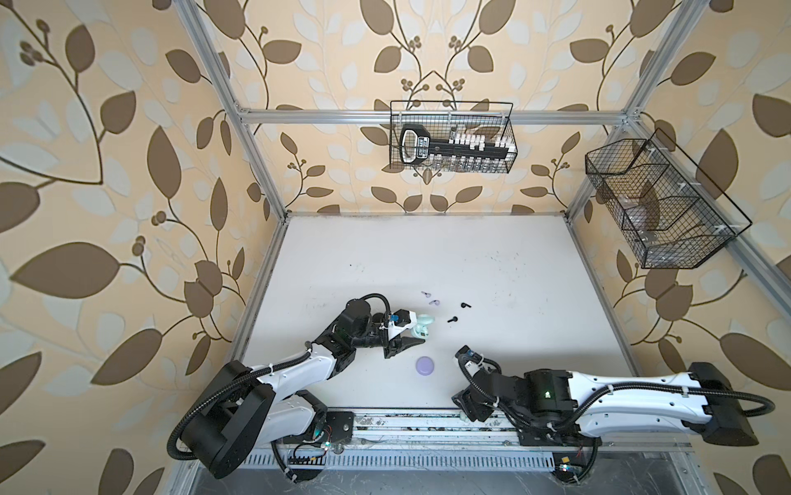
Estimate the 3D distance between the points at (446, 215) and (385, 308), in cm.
65.4
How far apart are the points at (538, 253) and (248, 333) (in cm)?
101.4
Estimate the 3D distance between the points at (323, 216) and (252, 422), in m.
0.889
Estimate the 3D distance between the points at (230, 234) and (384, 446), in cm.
74.1
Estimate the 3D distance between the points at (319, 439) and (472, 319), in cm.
52.2
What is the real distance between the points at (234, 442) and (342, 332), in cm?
28.3
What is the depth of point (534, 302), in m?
0.981
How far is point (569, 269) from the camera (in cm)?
106.0
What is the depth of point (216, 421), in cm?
43.0
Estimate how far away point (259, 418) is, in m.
0.432
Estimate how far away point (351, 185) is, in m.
1.156
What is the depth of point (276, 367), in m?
0.492
